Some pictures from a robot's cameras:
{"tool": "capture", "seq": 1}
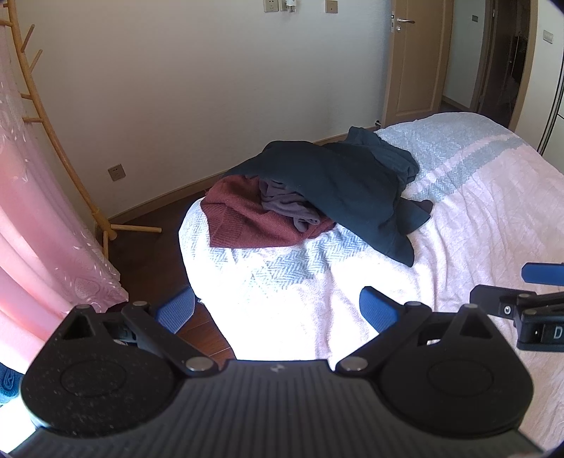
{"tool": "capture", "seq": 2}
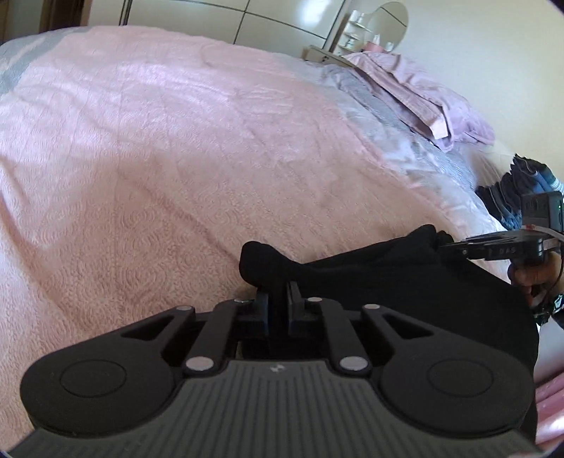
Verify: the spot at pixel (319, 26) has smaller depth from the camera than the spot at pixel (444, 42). nope
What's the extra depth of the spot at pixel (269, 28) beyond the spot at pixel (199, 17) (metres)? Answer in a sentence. It's 0.252 m farther away.
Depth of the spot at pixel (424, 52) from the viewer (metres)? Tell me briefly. Somewhere near 1.210 m.
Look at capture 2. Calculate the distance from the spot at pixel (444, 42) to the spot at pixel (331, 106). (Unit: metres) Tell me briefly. roughly 1.215 m
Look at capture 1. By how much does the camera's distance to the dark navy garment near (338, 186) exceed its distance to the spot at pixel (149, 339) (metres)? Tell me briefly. 0.431 m farther.
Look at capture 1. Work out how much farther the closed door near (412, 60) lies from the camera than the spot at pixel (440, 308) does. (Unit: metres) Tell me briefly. By about 1.133 m.
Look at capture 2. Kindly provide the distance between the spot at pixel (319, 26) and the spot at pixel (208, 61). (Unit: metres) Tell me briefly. Roughly 1.742 m in a straight line.
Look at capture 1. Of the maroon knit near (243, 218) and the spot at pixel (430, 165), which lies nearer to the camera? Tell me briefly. Closer: the maroon knit near (243, 218)
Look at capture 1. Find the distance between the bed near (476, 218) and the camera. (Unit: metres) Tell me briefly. 0.535 m from the camera.
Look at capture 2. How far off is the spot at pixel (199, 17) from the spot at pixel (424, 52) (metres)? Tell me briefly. Approximately 1.560 m.
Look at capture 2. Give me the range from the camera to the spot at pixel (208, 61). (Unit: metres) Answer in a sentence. The spot at pixel (208, 61) sits about 0.630 m away.
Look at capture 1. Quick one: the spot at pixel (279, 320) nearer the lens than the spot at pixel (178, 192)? yep
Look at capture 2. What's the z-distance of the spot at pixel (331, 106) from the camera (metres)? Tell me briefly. Looks like 0.688 m.
